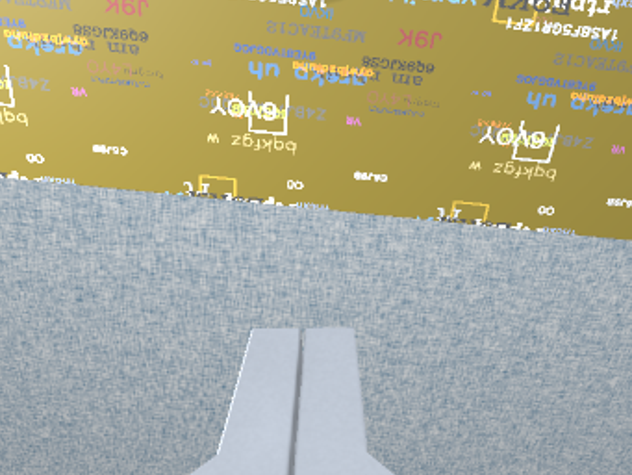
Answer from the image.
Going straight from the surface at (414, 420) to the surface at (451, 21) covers 1.57 m.
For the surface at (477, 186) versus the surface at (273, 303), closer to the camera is the surface at (477, 186).
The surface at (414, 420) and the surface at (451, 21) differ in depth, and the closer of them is the surface at (451, 21).
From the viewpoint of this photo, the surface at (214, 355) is 1.86 m away.
